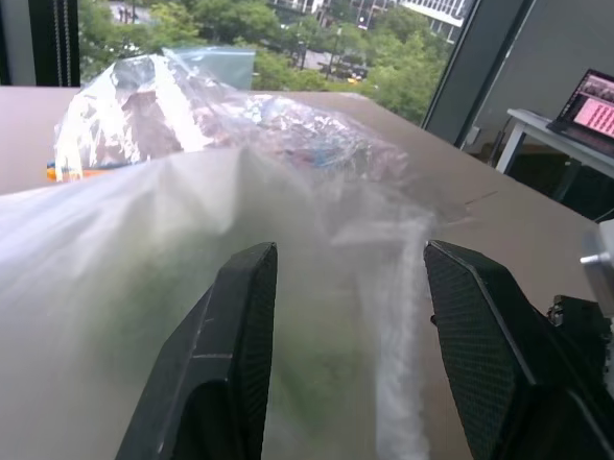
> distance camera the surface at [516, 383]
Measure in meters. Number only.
0.059
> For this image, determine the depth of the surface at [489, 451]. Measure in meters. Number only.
0.066
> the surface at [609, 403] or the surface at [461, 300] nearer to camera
surface at [609, 403]
